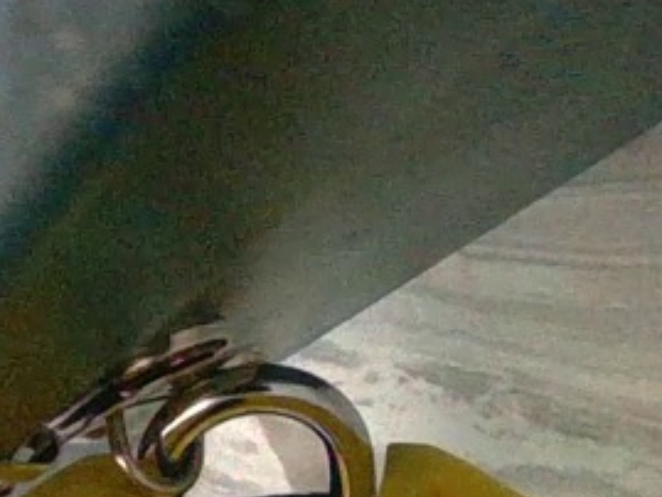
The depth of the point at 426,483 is 87 millimeters.
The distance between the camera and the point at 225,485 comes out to 156 millimeters.
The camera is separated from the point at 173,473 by 85 millimeters.
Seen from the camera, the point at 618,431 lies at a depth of 102 millimeters.
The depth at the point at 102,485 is 87 millimeters.
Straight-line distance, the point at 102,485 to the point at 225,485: 71 millimeters.
